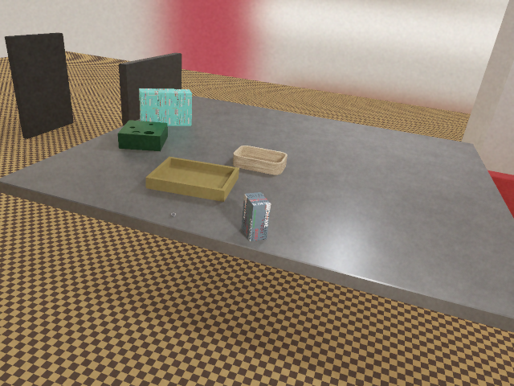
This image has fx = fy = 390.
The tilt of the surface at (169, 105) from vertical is 0°.
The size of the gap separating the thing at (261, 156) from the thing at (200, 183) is 0.062 m.
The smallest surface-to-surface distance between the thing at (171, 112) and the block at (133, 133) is 0.085 m.
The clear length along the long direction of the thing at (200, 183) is 0.170 m.
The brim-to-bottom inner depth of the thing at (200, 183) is 0.019 m.
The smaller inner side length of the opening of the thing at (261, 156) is 0.083 m.
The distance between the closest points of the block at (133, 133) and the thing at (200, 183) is 0.110 m.
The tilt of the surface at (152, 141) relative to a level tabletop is 90°.
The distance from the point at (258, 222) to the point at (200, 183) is 0.255 m.
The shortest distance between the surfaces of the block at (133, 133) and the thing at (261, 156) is 0.214 m.
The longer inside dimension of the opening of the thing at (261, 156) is 0.129 m.
